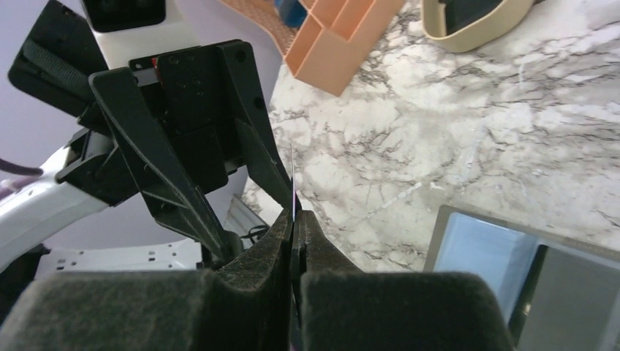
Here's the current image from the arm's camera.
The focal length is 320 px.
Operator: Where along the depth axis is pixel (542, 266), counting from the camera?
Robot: 0.243 m.
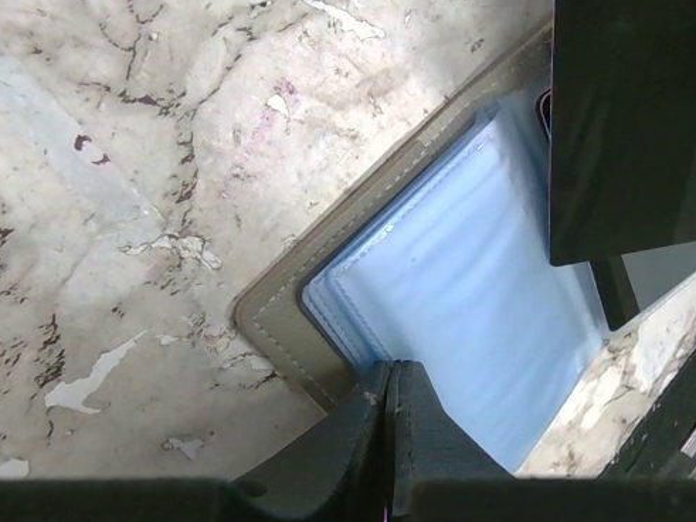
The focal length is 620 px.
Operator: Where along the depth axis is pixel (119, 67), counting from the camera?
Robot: 0.111 m.
